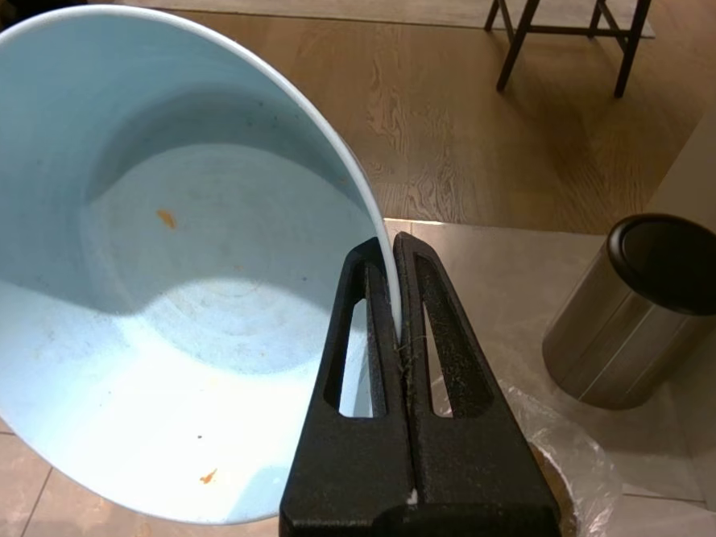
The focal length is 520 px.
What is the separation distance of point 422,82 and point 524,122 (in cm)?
36.7

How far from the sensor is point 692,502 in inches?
34.37

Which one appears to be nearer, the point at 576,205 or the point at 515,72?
the point at 576,205

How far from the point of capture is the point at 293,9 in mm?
2050

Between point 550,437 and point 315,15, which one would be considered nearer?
point 550,437

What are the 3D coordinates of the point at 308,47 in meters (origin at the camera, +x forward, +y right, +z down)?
(1.868, -0.177, -0.790)

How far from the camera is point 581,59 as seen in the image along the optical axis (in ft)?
6.126

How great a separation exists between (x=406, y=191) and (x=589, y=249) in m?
0.470

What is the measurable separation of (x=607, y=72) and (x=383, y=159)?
94.4 cm

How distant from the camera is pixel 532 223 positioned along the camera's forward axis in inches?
51.59

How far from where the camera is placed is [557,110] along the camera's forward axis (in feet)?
5.405

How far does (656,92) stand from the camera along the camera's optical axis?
173.9 centimetres

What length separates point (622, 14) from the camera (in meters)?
2.094

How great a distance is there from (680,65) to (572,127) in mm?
627

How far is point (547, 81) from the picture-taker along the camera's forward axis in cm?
176.4

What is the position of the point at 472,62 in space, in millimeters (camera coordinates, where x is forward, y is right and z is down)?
(1834, 400, -722)

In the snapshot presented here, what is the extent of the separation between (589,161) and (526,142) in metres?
0.181

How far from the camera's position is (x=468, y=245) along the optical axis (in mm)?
1245

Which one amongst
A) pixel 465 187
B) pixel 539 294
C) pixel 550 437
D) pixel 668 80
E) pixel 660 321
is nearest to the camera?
pixel 550 437

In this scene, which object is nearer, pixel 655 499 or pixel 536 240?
pixel 655 499

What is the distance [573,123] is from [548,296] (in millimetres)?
717

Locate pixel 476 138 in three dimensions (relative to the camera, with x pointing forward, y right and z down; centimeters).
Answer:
(153.8, 34.7, -38.0)

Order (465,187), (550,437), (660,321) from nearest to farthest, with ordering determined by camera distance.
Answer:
(550,437) < (660,321) < (465,187)
